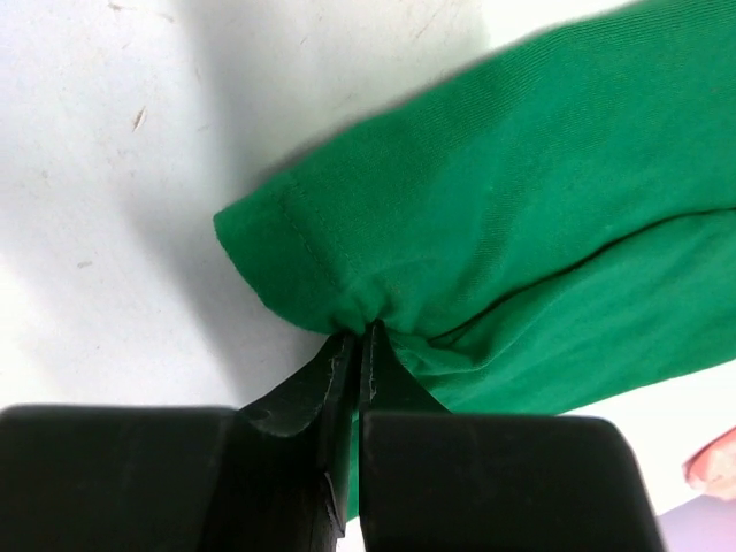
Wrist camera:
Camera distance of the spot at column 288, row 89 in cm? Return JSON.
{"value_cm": 9.5}

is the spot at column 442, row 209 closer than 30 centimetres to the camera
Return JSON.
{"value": true}

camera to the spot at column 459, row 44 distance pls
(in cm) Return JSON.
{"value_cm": 10.1}

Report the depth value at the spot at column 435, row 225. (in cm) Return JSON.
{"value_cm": 12.7}

